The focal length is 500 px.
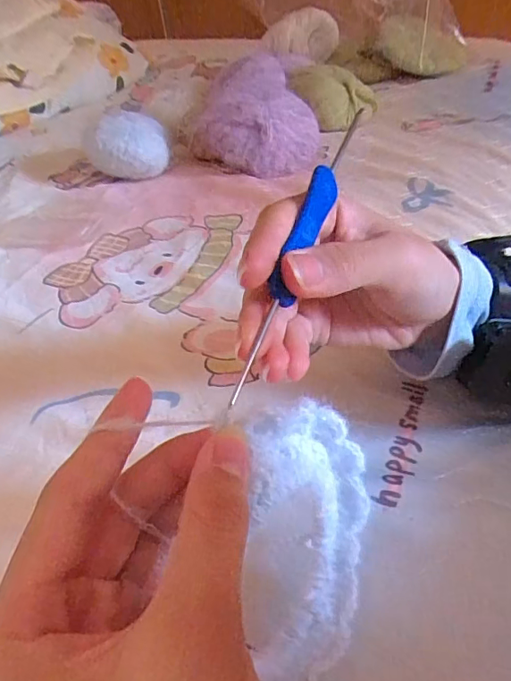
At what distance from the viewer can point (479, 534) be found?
0.210 m

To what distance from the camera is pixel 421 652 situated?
7.28 inches

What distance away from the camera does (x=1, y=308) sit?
385 millimetres

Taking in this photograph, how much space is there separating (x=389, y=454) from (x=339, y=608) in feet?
0.269

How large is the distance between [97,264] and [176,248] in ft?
0.221

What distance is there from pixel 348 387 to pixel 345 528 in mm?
96

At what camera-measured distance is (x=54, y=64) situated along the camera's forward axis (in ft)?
2.623

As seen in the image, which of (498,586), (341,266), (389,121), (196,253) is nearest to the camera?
(341,266)

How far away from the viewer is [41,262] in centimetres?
43.7

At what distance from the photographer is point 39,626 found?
11.6 cm

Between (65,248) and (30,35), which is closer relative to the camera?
(65,248)

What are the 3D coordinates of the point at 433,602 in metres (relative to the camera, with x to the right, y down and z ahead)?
(0.070, 0.103, 0.196)

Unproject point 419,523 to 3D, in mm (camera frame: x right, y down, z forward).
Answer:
(70, 78, 212)

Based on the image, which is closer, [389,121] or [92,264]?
[92,264]

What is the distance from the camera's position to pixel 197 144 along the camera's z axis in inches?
21.33

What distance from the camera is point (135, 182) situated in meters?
0.549

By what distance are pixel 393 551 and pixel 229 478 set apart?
0.355ft

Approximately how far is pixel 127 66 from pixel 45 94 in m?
0.177

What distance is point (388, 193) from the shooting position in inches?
17.17

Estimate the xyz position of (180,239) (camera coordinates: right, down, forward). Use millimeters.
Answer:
(-66, -90, 440)

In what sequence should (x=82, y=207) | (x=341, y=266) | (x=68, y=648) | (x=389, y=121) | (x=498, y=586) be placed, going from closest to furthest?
(x=68, y=648) < (x=341, y=266) < (x=498, y=586) < (x=82, y=207) < (x=389, y=121)

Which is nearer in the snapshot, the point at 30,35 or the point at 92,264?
the point at 92,264

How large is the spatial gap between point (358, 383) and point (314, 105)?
16.94 inches
